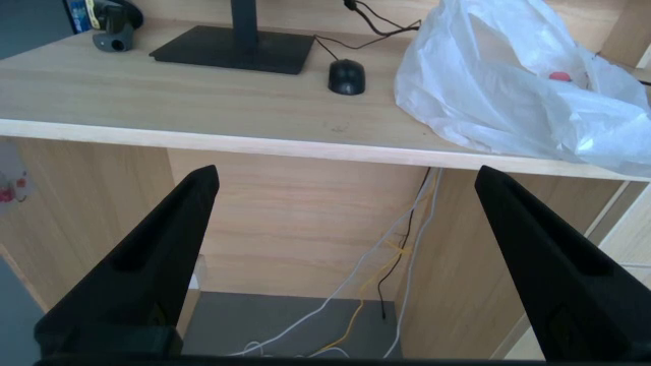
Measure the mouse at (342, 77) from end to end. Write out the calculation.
True size: about 4.8 cm
Opposite edges: (329, 77), (364, 77)
Size in pixels = 364 - 329 = 35 px
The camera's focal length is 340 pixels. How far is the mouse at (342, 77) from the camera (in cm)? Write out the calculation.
Depth = focal length * true size / size in pixels = 340 * 4.8 / 35 = 46.6 cm
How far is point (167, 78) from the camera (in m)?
0.445
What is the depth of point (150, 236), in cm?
9.3
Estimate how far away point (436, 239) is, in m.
0.889
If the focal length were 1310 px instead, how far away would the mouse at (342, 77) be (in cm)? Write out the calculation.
Depth = focal length * true size / size in pixels = 1310 * 4.8 / 35 = 179.7 cm
